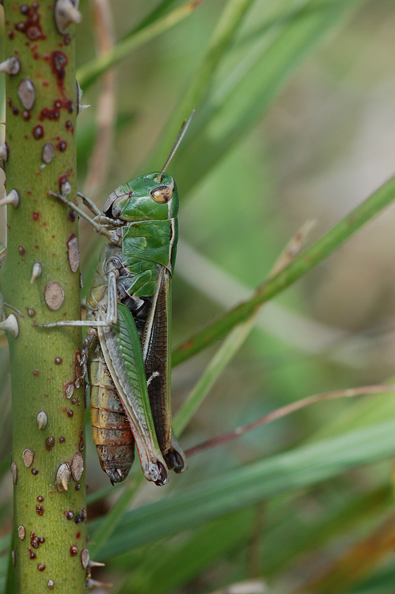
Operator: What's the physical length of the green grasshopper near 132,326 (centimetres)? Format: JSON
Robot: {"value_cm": 2.4}
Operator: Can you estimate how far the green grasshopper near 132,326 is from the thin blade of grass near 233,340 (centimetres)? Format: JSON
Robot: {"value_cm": 0.7}
